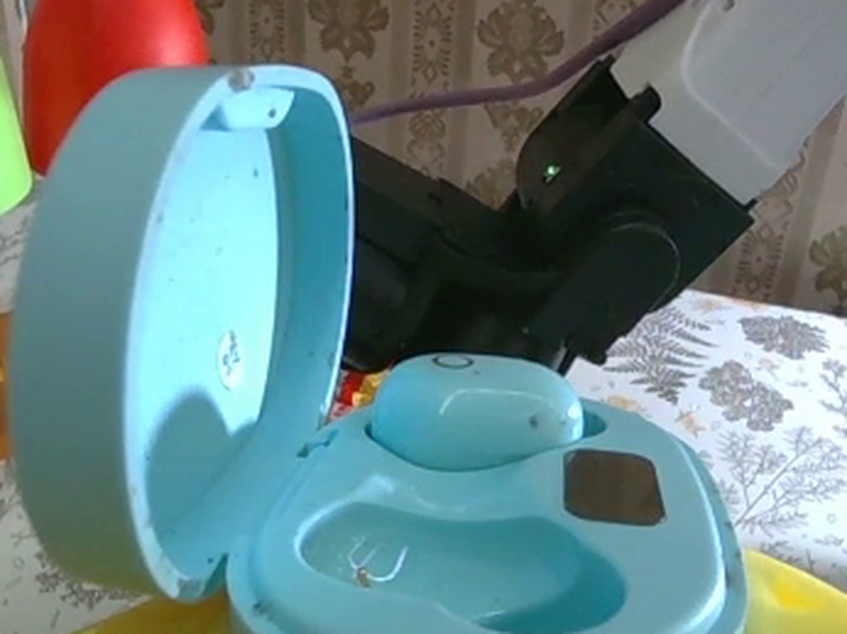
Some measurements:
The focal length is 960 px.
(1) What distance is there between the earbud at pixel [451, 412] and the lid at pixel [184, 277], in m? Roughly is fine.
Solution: They're about 0.03 m apart.
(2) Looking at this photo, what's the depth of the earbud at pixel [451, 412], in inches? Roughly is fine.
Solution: Looks like 3 in.
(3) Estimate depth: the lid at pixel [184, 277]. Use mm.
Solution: The lid at pixel [184, 277] sits about 78 mm away.
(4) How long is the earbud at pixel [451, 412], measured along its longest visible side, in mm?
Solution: around 20 mm
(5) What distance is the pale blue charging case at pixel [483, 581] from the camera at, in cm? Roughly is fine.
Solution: The camera is 7 cm from the pale blue charging case at pixel [483, 581].
